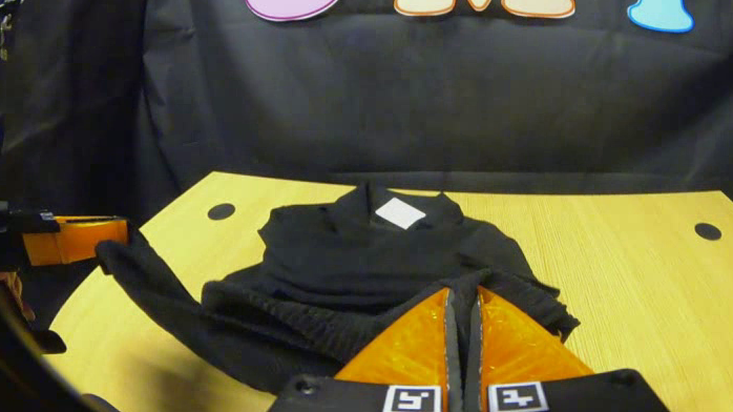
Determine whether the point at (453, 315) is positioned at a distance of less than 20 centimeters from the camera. Yep
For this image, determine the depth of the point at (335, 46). 63.5 centimeters
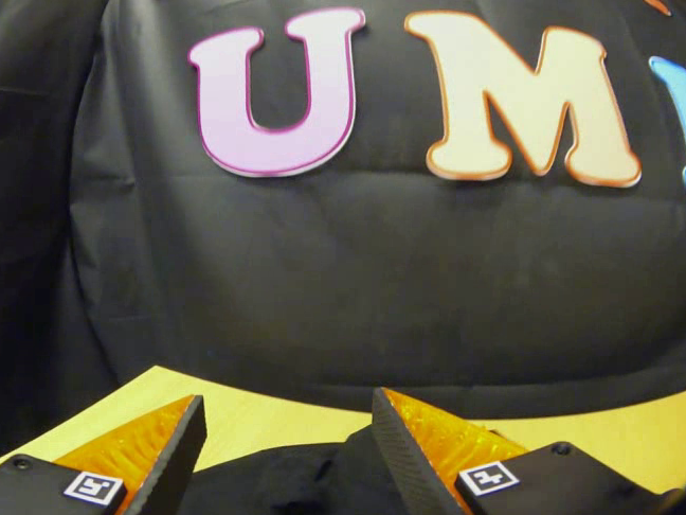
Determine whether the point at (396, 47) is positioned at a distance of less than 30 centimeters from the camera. Nope
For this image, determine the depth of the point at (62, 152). 60.5 centimeters
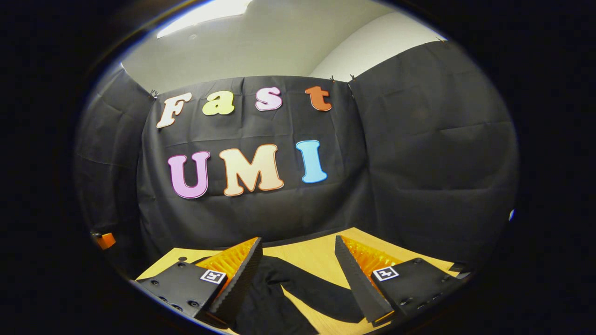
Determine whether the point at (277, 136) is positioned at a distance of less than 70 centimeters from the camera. Nope
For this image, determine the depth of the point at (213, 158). 83.6 centimeters
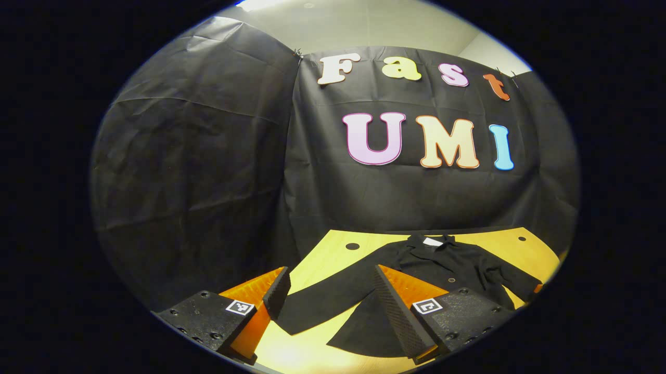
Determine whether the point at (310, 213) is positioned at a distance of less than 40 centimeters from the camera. Nope
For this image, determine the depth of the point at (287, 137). 88.6 centimeters
